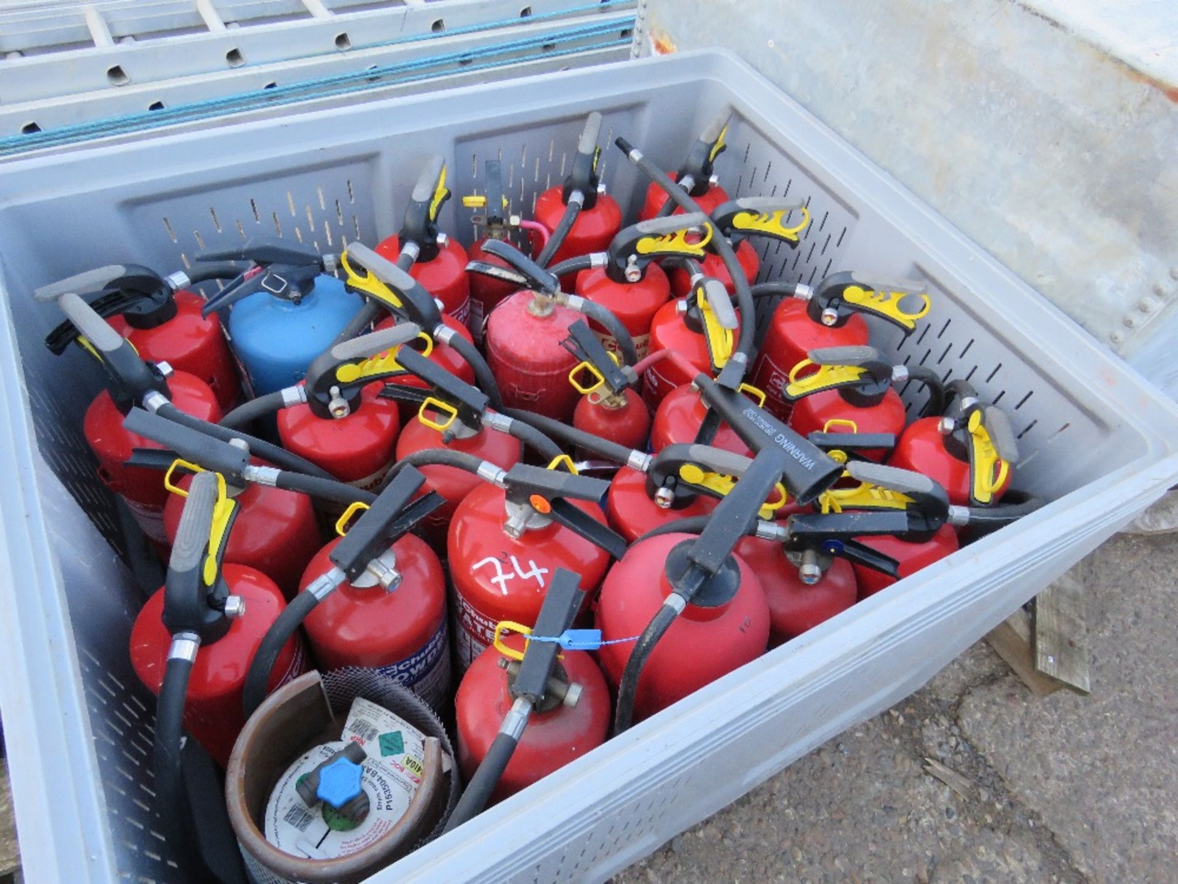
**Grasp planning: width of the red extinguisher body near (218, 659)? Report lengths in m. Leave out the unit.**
0.157

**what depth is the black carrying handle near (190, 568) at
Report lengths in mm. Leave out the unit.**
878

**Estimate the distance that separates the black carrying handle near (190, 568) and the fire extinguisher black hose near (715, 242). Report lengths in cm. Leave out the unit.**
83.0

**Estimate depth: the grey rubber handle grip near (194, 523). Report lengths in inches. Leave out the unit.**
34.8

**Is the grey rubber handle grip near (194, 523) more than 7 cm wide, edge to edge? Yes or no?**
No

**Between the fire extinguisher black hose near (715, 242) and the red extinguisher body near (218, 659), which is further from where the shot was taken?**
fire extinguisher black hose

